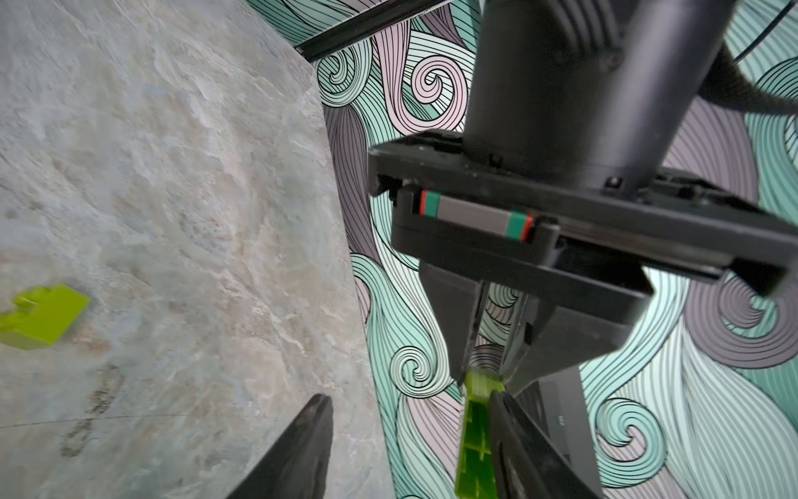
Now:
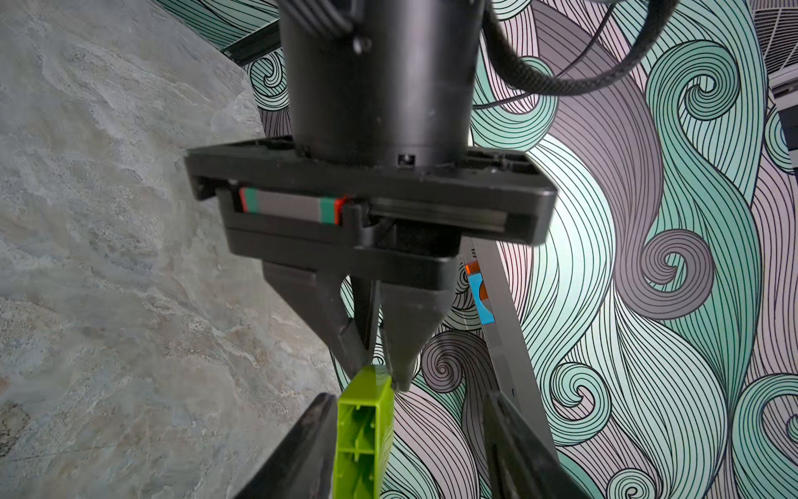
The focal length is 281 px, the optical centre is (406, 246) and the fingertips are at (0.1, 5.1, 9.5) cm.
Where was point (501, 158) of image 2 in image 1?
[691, 184]
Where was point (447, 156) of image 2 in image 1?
[646, 180]
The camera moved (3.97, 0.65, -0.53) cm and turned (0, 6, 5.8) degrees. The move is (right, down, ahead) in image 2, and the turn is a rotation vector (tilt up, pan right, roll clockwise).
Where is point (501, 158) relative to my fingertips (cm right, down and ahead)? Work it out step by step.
In image 1: (691, 184)
Lens distortion: small
Corrected for the turn = (691, 184) rotated by (0, -6, -5.8) degrees = (630, 165)
Disparity in x = 630 − 501 = 129 px
Pixels from centre = 630 − 406 = 224 px
Depth = (focal length × move right − pixels from centre × move ahead) / disparity = (281 × 3.97 − 224 × (-0.53)) / 129 = (1115.57 − (-118.72)) / 129 = 1234.29 / 129 = 9.6 cm
Right of the camera ≈ 3.2 cm
Down from the camera ≈ -2.8 cm
Offset = (right, down, depth) − fingertips = (3.2, -2.8, 9.6) − (0.1, 5.1, 9.5) = (3.1, -7.9, 0.1) cm
If I closed now, would that point be between the fingertips? no
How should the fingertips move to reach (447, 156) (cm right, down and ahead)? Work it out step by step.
In image 1: (646, 180)
Lens distortion: small
Corrected for the turn = (646, 180) rotated by (0, -6, -5.8) degrees = (592, 164)
Disparity in x = 592 − 447 = 145 px
Pixels from centre = 592 − 406 = 186 px
Depth = (focal length × move right − pixels from centre × move ahead) / disparity = (281 × 3.97 − 186 × (-0.53)) / 145 = (1115.57 − (-98.58)) / 145 = 1214.15 / 145 = 8.4 cm
Right of the camera ≈ 1.2 cm
Down from the camera ≈ -2.5 cm
Offset = (right, down, depth) − fingertips = (1.2, -2.5, 8.4) − (0.1, 5.1, 9.5) = (1.1, -7.6, -1.1) cm
If I closed now, would that point be between the fingertips? no
